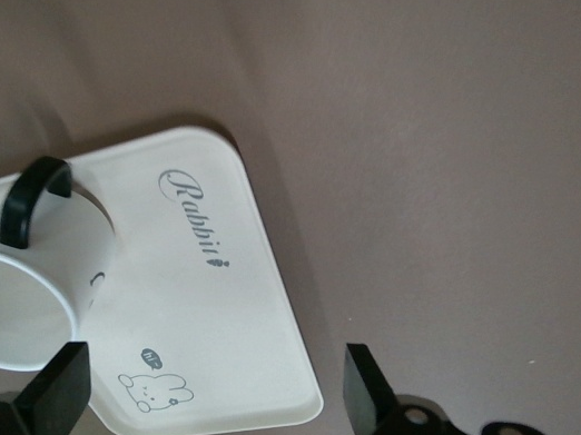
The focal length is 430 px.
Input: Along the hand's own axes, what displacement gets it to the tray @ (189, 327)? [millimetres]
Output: 36 millimetres to the left / 60 millimetres down / 196 millimetres forward.
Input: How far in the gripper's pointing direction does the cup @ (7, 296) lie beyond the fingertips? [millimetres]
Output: 135 millimetres.
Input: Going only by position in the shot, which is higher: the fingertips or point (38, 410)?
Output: The fingertips.
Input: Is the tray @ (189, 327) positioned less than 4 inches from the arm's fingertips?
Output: Nope.
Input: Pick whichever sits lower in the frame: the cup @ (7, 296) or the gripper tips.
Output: The gripper tips.
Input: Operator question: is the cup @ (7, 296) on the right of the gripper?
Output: Nope.
